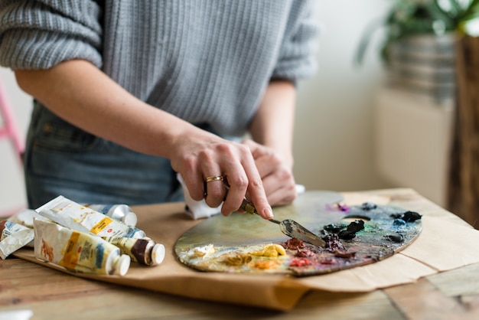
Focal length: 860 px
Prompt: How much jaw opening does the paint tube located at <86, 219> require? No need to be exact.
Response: Looks like 33 millimetres.

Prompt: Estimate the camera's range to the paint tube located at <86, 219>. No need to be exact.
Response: It's 1177 millimetres away.

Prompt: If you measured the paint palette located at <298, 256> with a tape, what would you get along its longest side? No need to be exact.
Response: close to 340 millimetres

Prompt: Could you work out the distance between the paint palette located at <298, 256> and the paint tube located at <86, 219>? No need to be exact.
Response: Approximately 295 millimetres.

